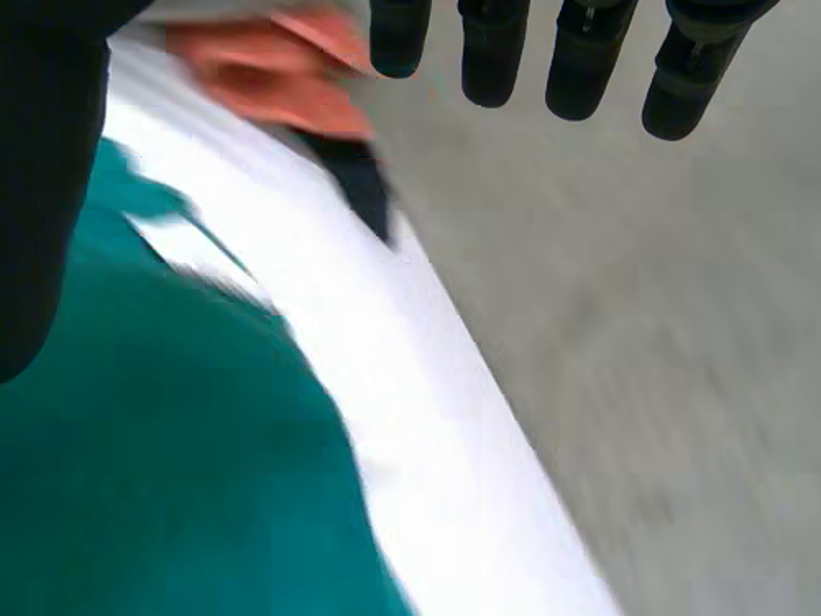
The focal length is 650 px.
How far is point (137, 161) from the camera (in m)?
0.315
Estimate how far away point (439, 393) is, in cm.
47.7
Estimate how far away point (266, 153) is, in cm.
45.9
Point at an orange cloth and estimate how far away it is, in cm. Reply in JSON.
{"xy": [271, 66], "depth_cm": 45.3}
